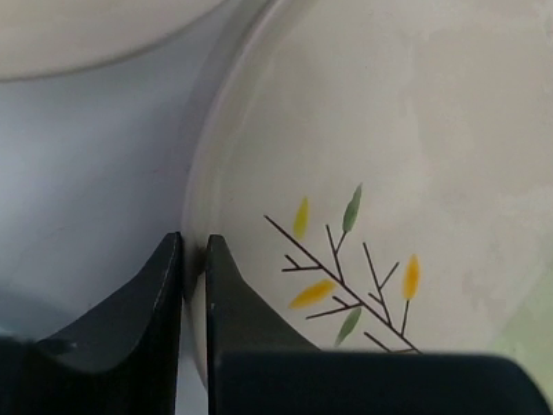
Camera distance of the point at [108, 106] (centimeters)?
~13.1 cm
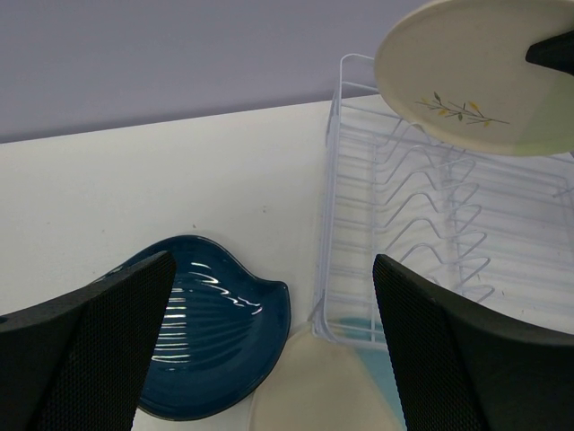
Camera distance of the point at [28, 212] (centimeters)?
~35.3 cm
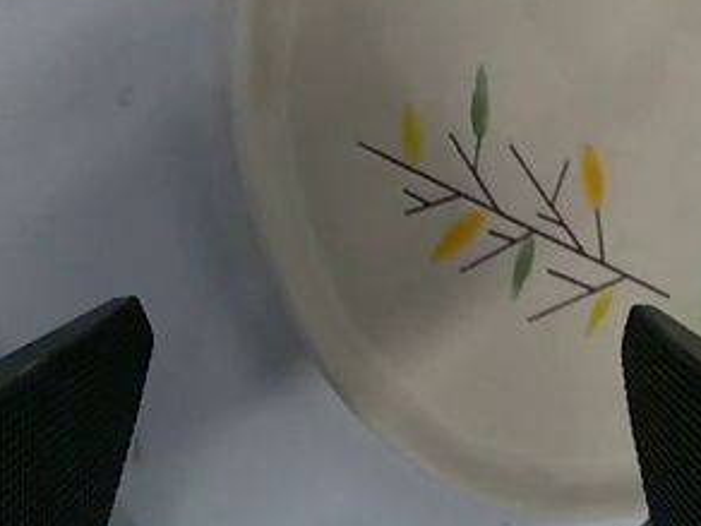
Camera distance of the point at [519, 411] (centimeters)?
~22.0 cm
